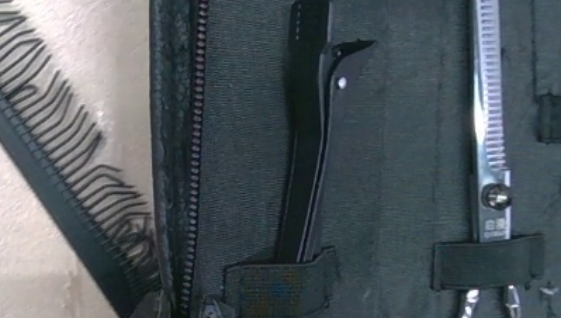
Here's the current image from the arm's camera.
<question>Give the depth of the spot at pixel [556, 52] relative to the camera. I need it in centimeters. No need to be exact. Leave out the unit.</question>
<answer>21</answer>
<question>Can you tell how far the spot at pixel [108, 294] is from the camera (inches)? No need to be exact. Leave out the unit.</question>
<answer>7</answer>
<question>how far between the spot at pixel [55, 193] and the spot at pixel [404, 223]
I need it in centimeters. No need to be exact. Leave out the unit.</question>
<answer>11</answer>
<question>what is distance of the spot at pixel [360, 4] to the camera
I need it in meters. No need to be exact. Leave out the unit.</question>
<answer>0.18</answer>
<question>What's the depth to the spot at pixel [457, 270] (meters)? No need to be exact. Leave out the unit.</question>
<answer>0.20</answer>
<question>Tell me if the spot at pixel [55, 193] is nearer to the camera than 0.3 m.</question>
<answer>yes</answer>
